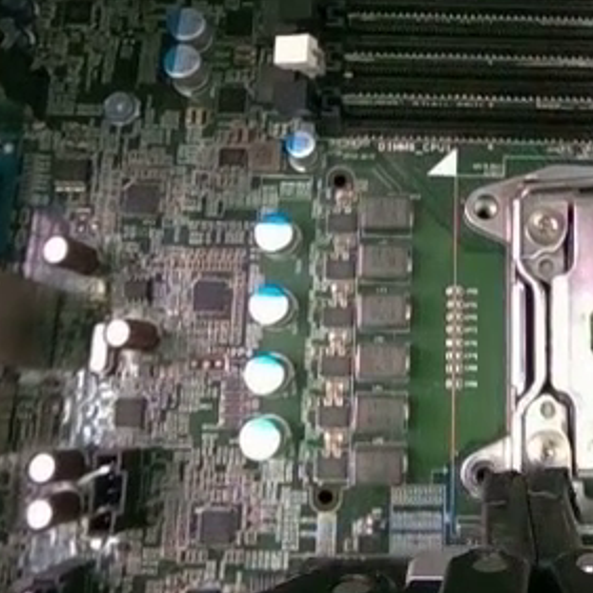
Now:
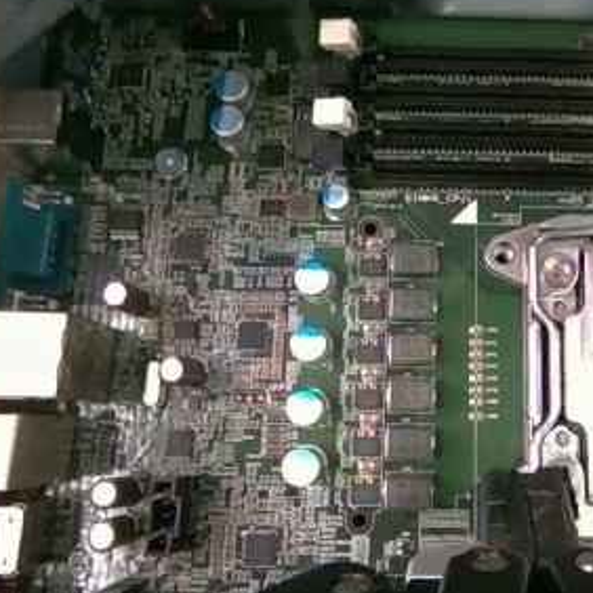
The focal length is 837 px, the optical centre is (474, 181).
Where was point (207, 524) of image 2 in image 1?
[158, 501]
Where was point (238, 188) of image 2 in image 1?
[195, 136]
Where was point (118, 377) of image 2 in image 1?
[63, 341]
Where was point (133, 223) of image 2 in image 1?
[80, 174]
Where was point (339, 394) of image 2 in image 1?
[304, 359]
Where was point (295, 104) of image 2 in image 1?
[258, 44]
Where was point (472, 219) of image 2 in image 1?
[451, 171]
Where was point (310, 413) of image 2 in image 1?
[271, 380]
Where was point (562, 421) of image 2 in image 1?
[548, 390]
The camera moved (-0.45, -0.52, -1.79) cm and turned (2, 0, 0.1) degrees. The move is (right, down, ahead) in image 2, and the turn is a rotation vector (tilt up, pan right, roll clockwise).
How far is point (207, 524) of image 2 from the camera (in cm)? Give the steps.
Match in image 1: (158, 501)
Lens distortion: small
Corrected for the turn = (158, 501) rotated by (-2, 0, -0.1) degrees = (154, 536)
Shift in x = 154 - 207 = -53 px
Pixels from centre = 154 - 474 = -320 px
Depth = (focal length * move right - pixels from centre * move ahead) / shift = (837 * (-0.45) - (-320) * (-1.79)) / (-53) = (-376.65 - 572.8) / (-53) = -949.45 / (-53) = 17.9 cm
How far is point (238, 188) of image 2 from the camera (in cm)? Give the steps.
Match in image 1: (195, 136)
Lens distortion: small
Corrected for the turn = (195, 136) rotated by (-2, 0, -0.1) degrees = (195, 166)
Shift in x = 195 - 238 = -43 px
Pixels from centre = 195 - 474 = -279 px
Depth = (focal length * move right - pixels from centre * move ahead) / shift = (837 * (-0.45) - (-279) * (-1.79)) / (-43) = (-376.65 - 499.41) / (-43) = -876.06 / (-43) = 20.4 cm
